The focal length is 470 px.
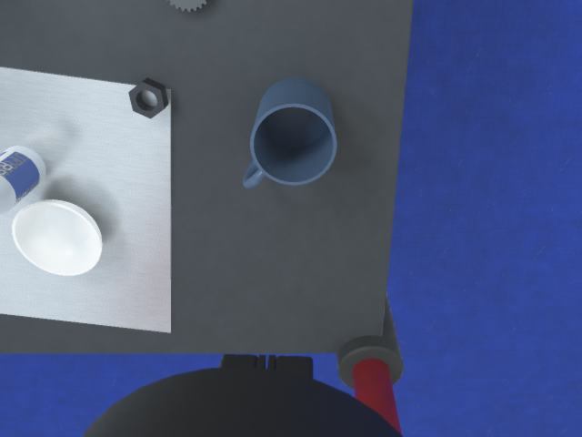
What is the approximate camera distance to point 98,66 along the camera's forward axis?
18.19 inches

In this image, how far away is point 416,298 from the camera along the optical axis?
1438 millimetres

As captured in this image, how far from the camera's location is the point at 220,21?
438mm

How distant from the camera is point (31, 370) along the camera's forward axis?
1.653 meters

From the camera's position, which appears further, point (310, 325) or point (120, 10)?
point (310, 325)

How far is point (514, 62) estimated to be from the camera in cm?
107.9

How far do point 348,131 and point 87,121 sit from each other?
10.75 inches

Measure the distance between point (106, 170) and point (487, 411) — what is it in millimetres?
1670

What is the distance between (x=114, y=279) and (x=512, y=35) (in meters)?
0.983

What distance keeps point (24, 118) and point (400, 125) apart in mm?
393

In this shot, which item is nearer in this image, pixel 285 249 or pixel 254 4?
pixel 254 4

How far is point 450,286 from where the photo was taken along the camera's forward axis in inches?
55.58

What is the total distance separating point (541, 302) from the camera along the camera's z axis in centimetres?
143.4

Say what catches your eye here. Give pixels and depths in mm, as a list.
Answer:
- nut (140,103): 467 mm
- bowl (57,237): 558 mm
- mug (292,135): 489 mm

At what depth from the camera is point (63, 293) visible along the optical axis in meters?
0.608

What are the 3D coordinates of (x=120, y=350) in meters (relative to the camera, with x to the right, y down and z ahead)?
(-0.241, 0.186, 0.662)

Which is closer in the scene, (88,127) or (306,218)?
(88,127)

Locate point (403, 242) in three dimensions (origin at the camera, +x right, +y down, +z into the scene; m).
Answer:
(0.321, 0.069, 1.337)
